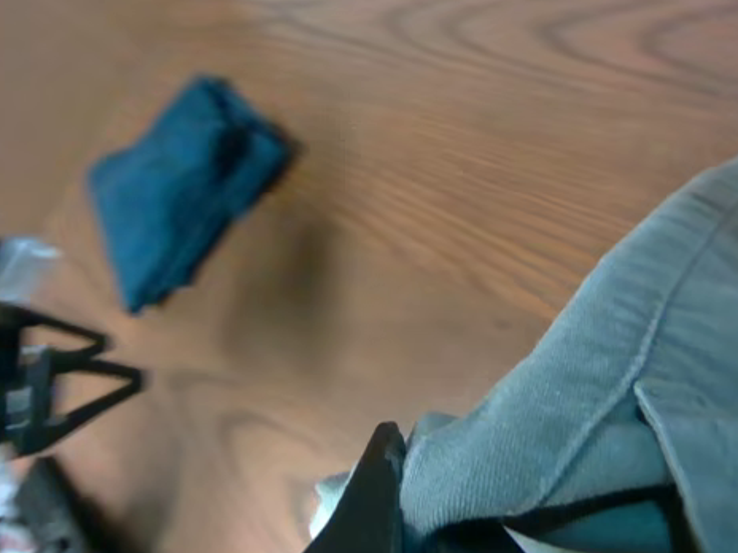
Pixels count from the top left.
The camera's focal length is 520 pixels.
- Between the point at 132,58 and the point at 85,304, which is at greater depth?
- The point at 132,58.
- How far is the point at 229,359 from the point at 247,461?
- 10.8 cm.
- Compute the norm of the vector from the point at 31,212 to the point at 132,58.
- 31.2 cm.
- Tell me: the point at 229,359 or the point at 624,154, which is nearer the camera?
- The point at 624,154.
